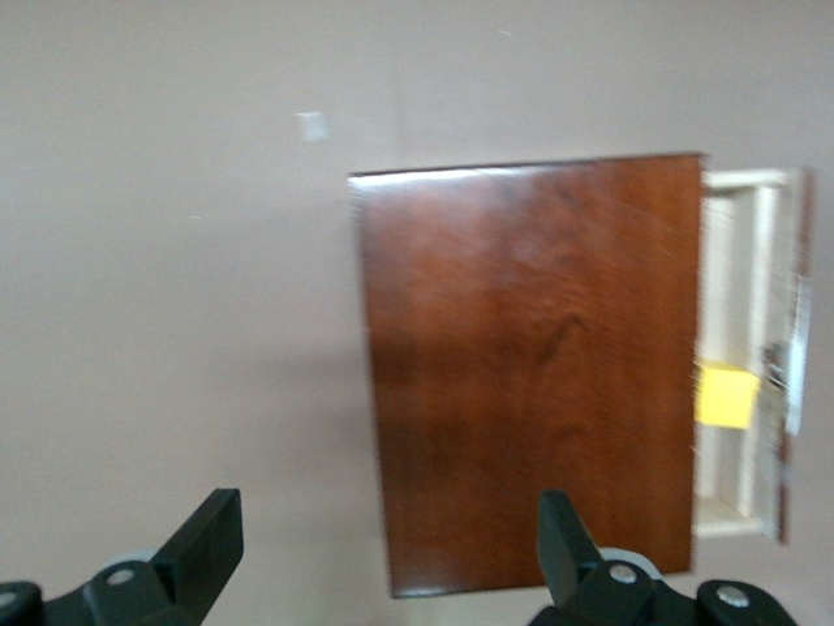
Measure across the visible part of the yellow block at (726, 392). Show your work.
Physical size: about 5.2 cm
Opposite edges: (722, 425), (731, 367)
Size in pixels = sqrt((731 - 722)^2 + (425 - 367)^2) = 59 px
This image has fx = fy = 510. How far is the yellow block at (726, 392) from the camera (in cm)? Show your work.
Depth = focal length * physical size / size in pixels = 510 * 5.2 / 59 = 44.9 cm
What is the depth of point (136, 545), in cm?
62.9
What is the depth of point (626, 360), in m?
0.39
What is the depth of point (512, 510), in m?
0.41
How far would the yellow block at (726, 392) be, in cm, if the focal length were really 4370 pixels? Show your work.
Depth = focal length * physical size / size in pixels = 4370 * 5.2 / 59 = 385.2 cm
